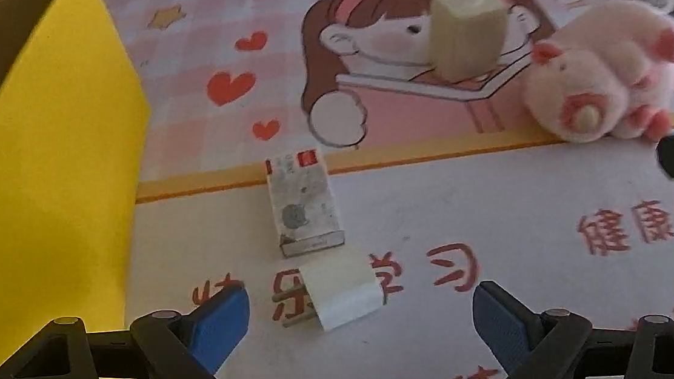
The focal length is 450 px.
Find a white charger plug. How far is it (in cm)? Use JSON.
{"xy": [340, 294], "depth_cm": 17.8}
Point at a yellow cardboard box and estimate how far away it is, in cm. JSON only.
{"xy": [29, 151], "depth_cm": 13.8}
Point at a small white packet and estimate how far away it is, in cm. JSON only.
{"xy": [300, 202], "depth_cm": 21.7}
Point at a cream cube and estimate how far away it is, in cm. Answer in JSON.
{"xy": [467, 36], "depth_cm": 25.6}
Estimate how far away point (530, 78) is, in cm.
23.9
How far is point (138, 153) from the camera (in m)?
0.249
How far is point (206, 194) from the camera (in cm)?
23.9
